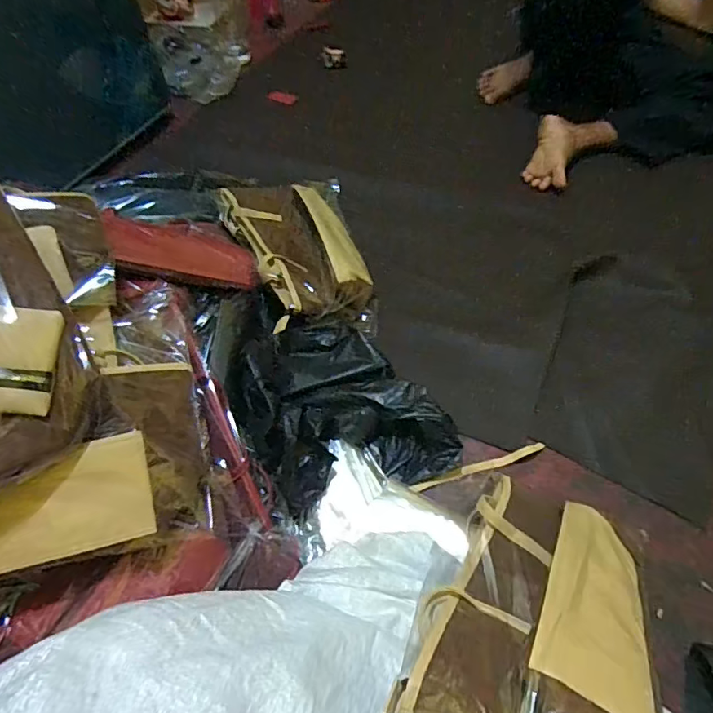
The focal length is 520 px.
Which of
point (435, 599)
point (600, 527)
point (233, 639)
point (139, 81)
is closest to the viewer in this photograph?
point (233, 639)

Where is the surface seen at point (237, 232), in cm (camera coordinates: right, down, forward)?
(-23.2, -24.1, 101.1)

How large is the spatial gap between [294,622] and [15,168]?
0.968m

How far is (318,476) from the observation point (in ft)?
2.382

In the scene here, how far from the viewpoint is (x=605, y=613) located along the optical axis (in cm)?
49.3

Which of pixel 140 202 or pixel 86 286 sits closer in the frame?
pixel 86 286

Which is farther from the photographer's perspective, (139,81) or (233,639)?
(139,81)

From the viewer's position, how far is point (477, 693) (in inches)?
16.28

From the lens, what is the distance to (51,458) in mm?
505

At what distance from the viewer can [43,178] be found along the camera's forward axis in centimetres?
104.7

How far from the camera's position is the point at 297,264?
92.3 cm

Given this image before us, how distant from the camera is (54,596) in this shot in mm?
556

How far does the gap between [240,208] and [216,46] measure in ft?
2.892

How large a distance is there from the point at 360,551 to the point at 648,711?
1.097 ft

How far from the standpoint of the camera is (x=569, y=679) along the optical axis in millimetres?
406

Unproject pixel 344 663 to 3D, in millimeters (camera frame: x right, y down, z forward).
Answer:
(-11, 296, 500)

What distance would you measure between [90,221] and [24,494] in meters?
0.382

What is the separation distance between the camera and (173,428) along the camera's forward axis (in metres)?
0.589

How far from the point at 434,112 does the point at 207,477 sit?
125.4 centimetres

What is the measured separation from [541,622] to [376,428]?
1.269ft

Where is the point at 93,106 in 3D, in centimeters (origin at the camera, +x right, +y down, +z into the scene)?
(-57.2, -54.3, 112.5)

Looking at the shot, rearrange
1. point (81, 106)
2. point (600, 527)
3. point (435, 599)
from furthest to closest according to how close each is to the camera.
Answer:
point (81, 106) → point (600, 527) → point (435, 599)

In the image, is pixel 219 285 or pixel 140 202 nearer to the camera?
pixel 219 285
